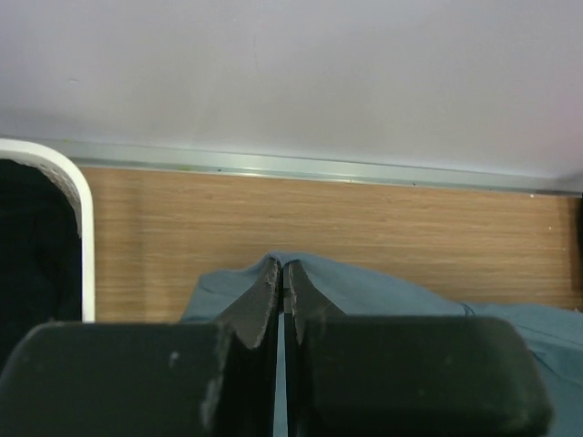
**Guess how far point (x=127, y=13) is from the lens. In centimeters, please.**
The depth is 26.7 cm.

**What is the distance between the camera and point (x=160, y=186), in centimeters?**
Around 43.6 cm.

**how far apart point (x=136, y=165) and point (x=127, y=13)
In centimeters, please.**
Around 21.7 cm.

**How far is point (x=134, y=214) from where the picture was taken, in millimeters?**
It's 420 mm away.

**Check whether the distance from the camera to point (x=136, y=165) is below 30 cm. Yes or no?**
No

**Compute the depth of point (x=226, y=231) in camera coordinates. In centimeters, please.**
It's roughly 43.8 cm from the lens.

